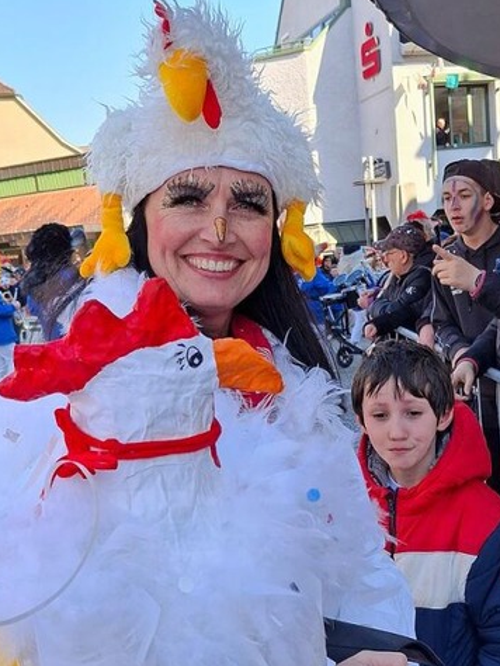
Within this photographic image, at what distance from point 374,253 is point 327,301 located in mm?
2161

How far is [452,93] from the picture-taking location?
22.7 metres

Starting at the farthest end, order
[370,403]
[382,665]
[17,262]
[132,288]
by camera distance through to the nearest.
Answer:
[17,262]
[370,403]
[132,288]
[382,665]

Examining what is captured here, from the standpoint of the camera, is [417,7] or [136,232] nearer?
[136,232]

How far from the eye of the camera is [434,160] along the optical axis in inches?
889

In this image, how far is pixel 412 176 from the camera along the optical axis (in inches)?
883

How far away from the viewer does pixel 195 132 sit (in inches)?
59.6

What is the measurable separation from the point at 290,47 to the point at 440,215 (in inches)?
738

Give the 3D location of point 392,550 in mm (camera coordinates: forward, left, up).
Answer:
(1882, -336, -513)

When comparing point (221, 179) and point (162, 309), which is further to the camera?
point (221, 179)

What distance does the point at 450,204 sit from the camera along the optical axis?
400 cm

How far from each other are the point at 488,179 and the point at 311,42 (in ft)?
71.9

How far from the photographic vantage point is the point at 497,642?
68.3 inches

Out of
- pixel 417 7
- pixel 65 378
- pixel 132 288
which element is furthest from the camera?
pixel 417 7

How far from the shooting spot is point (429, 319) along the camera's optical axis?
14.3 feet

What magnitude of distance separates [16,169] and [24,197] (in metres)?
1.59

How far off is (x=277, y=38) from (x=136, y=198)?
110 ft

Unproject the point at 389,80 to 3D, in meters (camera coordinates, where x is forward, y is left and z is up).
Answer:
(22.07, -3.71, 6.66)

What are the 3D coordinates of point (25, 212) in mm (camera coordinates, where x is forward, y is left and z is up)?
(32926, 9042, 4811)

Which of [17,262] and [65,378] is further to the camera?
[17,262]

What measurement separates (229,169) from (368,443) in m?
0.88

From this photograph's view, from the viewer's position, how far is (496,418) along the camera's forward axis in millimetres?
3441

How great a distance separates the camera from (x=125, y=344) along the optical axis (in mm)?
783
